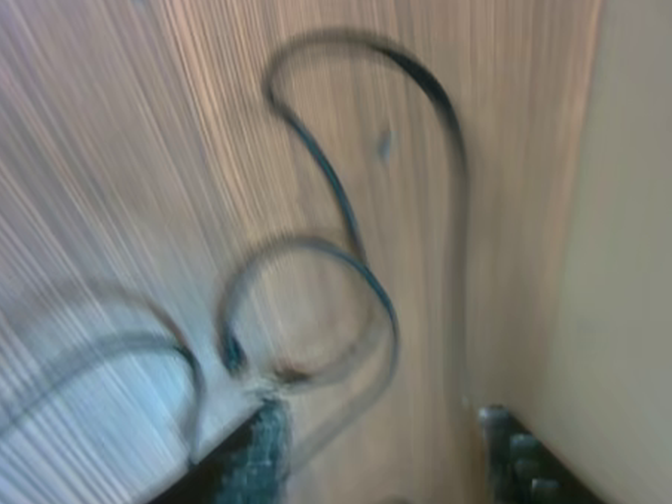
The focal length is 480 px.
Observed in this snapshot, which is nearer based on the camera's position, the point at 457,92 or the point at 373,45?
the point at 373,45

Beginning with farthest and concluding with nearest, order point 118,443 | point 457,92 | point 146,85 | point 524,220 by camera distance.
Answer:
point 524,220 → point 457,92 → point 118,443 → point 146,85

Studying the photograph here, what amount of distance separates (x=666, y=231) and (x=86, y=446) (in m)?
0.53

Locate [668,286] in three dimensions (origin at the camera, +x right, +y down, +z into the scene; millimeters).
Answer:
(356, 37, 478)

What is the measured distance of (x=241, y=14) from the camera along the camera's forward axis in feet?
0.84

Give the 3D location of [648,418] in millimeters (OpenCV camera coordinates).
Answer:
(402, 214, 573)

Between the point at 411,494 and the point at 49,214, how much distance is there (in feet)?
1.84

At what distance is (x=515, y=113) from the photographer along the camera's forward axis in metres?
0.41

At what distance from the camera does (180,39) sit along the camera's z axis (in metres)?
0.24

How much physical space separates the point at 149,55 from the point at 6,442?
8.78 inches

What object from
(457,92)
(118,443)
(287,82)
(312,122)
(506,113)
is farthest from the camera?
(506,113)

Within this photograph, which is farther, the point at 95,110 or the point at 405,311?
the point at 405,311

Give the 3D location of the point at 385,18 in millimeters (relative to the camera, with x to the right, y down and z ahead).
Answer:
(32, -147, 302)

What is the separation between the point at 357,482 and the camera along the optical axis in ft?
1.73

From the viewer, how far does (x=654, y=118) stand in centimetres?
42.1

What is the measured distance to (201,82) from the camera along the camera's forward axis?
25.9 centimetres

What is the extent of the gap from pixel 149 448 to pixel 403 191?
258mm

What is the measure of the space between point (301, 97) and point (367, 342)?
0.23 meters

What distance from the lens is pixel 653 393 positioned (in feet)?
1.80

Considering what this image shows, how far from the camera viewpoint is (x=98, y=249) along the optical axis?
26.7 centimetres

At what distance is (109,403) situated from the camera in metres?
0.31

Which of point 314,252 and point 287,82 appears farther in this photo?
point 314,252

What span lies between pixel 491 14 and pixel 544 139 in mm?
153
